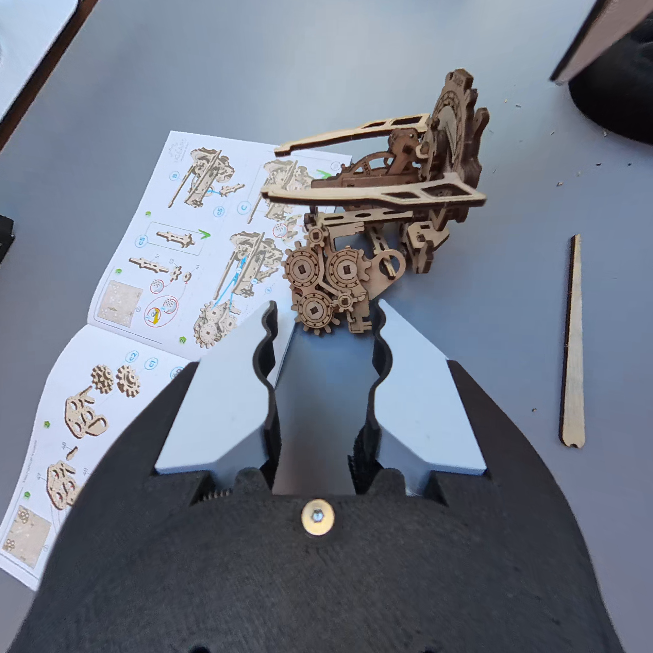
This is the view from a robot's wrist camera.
Relative to the camera, pixel x=402, y=232 sits at a depth of 14.2 cm.
The camera's distance to pixel x=119, y=30 is greater than its distance to pixel x=267, y=440 by 16.4 cm.
The straight-line distance between pixel x=68, y=416 and pixel x=267, y=440 is 17.3 cm.
Pixel x=265, y=283 appears at a camera distance of 16.7 cm.
Comparing how far pixel x=374, y=257 and pixel x=68, y=416 are from the camera, the farther is pixel x=68, y=416.
